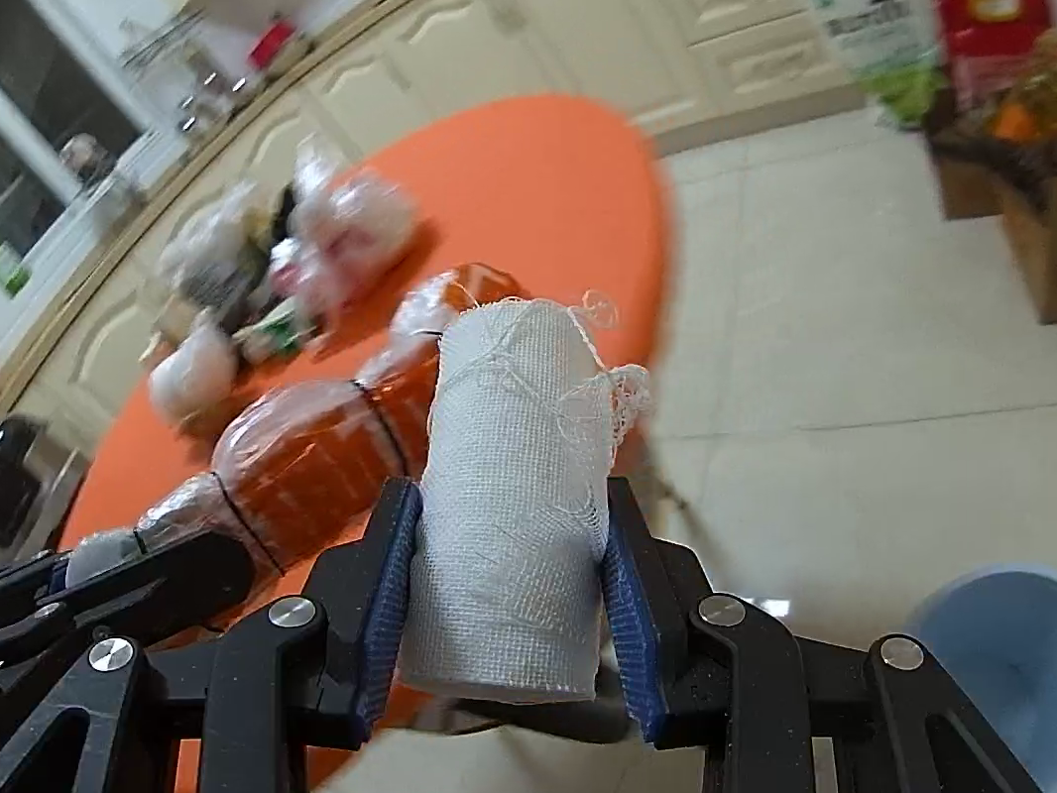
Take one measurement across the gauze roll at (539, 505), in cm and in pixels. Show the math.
True size ~ 3.8 cm
Opposite edges: (418, 486), (608, 516)
Size in pixels = sqrt((608 - 418)**2 + (516 - 486)**2) = 192 px
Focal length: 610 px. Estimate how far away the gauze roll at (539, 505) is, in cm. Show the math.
Distance = focal length * true size / size in pixels = 610 * 3.8 / 192 = 12.1 cm
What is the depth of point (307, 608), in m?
0.08
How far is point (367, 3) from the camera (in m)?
1.80
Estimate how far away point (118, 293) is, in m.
1.38
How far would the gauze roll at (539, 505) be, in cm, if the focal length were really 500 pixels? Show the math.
Distance = focal length * true size / size in pixels = 500 * 3.8 / 192 = 9.9 cm
